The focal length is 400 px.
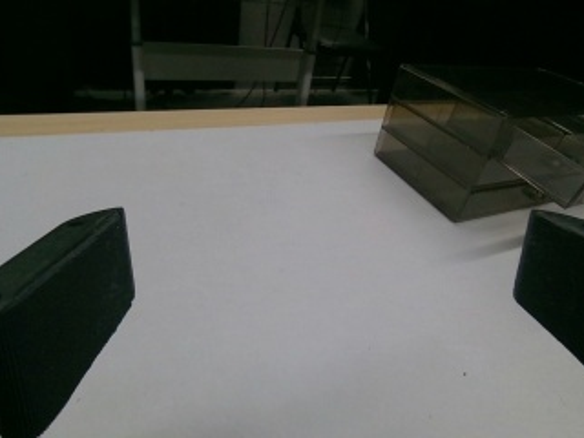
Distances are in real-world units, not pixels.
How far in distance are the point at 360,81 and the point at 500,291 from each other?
2362mm

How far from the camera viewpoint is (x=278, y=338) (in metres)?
0.229

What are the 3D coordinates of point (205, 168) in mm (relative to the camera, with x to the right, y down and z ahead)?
(-79, -46, 365)

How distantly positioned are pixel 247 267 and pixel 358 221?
4.48 inches

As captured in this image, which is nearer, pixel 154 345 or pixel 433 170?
pixel 154 345

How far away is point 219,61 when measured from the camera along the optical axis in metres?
1.555

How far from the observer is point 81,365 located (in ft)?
0.236

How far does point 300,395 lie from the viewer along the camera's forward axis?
0.665ft

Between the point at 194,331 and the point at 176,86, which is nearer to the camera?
the point at 194,331

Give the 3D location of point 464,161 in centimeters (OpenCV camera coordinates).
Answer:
(15.0, -5.0, 34.1)

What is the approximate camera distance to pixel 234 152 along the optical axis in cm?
40.0

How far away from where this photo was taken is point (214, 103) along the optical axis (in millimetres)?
2033

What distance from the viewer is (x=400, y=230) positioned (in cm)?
33.6

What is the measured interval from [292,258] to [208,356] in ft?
0.323

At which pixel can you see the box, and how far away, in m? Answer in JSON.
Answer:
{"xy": [513, 137], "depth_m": 0.308}

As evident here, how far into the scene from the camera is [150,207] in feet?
1.003

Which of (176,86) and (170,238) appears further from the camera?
(176,86)

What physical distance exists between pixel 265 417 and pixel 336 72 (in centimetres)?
246.4
